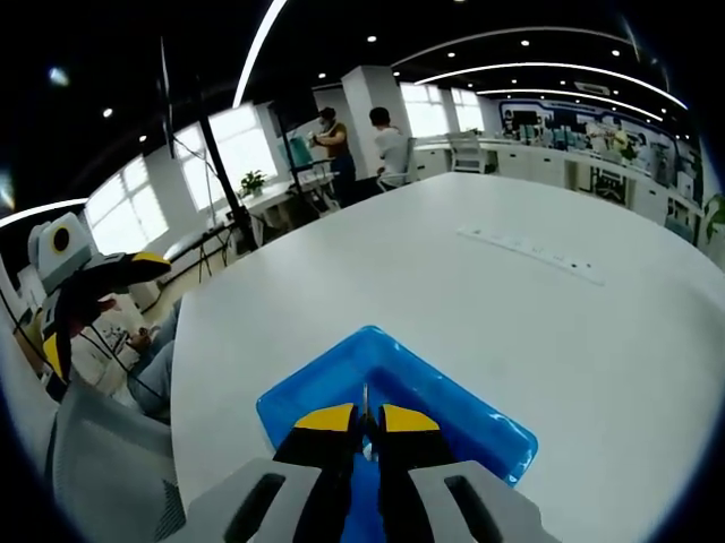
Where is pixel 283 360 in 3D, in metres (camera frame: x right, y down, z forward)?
(-0.098, 0.086, 0.266)

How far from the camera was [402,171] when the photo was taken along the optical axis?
6.582ft

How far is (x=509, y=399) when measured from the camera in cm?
16.3

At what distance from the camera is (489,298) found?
270 millimetres

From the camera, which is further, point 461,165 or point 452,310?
point 461,165

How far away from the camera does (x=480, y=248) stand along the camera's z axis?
0.37m

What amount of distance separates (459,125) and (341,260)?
6.07 m

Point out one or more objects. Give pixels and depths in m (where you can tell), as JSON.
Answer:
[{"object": "container", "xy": [453, 412], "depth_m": 0.146}, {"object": "tweezers", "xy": [365, 405]}]

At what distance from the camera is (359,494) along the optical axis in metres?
0.13

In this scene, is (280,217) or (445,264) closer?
(445,264)

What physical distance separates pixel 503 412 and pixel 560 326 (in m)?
0.13

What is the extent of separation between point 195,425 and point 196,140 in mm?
4460

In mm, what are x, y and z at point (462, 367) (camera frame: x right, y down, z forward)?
(91, 74, 205)

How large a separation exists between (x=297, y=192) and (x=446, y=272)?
189.9cm

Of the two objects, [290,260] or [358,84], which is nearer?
[290,260]

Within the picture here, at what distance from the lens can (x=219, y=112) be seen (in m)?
2.66

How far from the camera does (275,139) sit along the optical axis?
11.249 feet

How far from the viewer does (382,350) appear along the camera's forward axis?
19.8cm
